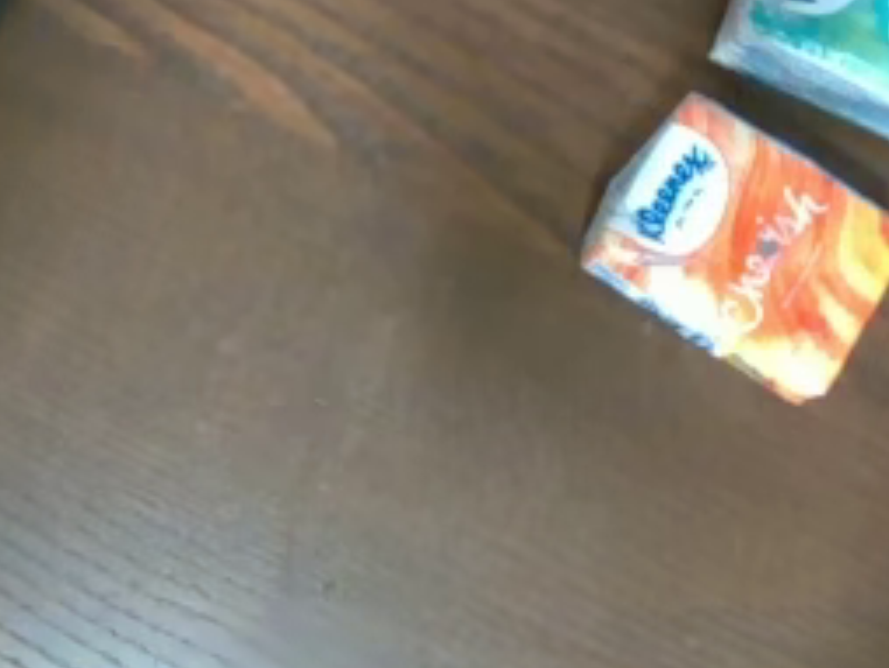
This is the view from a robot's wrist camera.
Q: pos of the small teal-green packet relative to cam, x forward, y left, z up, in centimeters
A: 30.6, -12.7, 8.6
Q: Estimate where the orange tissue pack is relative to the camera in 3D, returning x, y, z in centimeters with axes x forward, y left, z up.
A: 29.8, -8.6, 2.5
